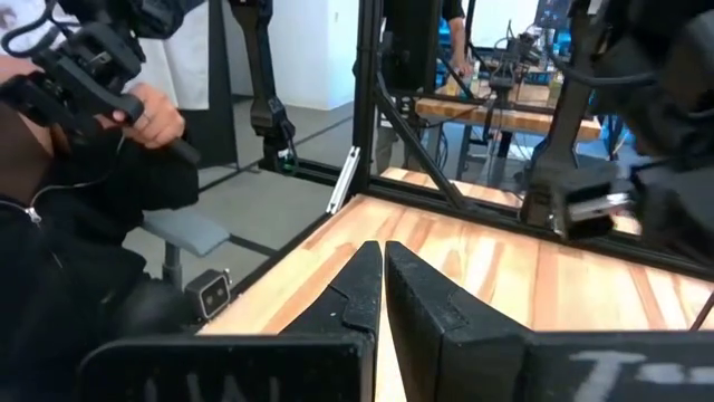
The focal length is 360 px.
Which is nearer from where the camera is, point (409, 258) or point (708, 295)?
point (409, 258)

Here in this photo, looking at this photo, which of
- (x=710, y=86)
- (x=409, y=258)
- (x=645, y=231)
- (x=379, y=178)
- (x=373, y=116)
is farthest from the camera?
(x=379, y=178)

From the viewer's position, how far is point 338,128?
4237mm

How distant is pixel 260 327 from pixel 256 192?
254.1 cm

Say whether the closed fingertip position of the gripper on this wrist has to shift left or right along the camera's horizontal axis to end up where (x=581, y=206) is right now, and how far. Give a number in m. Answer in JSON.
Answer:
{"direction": "right", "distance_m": 0.123}

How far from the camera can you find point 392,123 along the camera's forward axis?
73.3 centimetres

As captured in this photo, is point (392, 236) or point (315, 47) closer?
point (392, 236)

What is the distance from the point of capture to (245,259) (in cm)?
206.0

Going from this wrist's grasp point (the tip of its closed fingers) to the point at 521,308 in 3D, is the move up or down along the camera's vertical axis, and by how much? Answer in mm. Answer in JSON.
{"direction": "down", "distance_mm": 134}

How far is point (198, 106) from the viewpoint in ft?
9.893

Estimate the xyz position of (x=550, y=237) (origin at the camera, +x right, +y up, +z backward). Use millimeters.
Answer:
(358, -70, -660)

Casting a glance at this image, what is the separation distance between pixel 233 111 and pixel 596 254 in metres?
3.219

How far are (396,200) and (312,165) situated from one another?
253mm

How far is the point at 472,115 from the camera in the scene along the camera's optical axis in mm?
1740

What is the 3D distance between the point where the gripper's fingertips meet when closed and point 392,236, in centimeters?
55.7

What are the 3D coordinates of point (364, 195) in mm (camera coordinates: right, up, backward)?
(22, 7, -808)

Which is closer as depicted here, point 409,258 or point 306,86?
point 409,258

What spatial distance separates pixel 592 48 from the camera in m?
0.302

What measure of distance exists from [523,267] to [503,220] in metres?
0.128

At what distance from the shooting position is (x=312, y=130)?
13.623 ft

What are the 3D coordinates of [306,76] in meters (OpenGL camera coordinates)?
(-0.621, 1.583, -4.690)

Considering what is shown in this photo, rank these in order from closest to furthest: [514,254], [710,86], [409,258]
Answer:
[409,258]
[710,86]
[514,254]

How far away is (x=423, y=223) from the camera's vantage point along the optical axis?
0.704 metres

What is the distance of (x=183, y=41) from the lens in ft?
9.106

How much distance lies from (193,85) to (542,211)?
2965mm

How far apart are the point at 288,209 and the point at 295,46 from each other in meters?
2.783

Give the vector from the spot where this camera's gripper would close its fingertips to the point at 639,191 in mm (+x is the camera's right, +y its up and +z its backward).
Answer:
(144, 23, -86)
